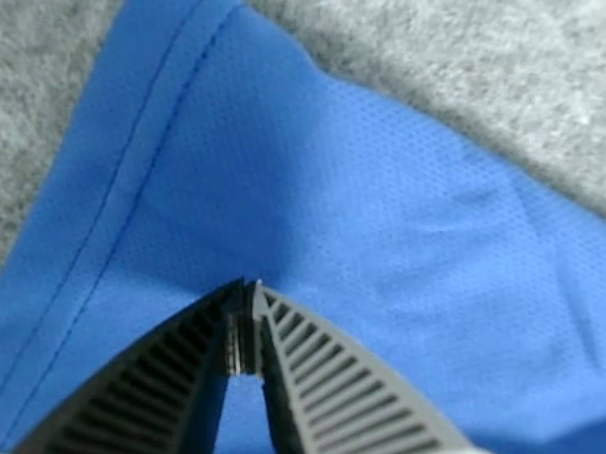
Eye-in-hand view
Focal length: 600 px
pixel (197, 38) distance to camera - 12.3 cm
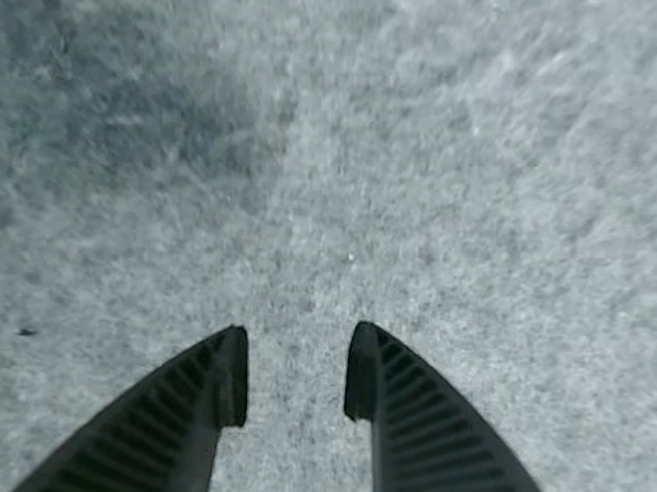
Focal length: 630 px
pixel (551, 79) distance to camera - 17.1 cm
